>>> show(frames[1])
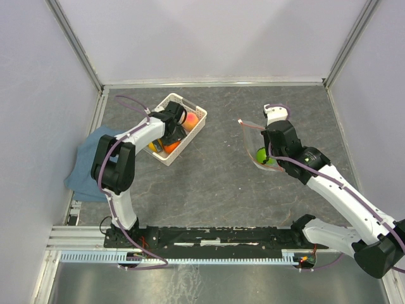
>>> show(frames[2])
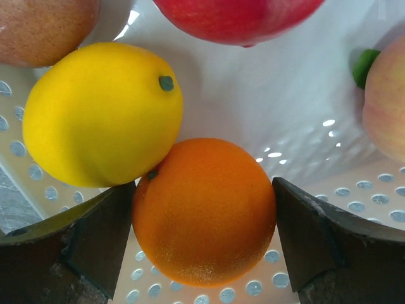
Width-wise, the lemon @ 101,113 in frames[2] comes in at 2.6 inches.
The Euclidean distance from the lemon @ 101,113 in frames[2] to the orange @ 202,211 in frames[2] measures 2.3 inches.
